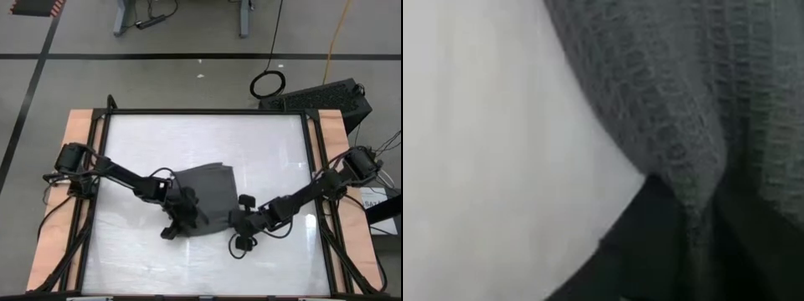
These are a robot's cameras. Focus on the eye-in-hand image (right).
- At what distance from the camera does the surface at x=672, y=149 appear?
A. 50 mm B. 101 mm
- B
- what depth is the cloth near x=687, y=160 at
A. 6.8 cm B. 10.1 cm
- B
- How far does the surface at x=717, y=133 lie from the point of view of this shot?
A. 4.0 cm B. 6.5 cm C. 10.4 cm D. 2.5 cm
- C
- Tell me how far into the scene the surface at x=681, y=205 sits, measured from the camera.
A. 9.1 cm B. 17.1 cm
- A
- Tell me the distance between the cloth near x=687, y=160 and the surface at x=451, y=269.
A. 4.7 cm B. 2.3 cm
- A
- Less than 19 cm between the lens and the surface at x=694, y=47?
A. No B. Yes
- B
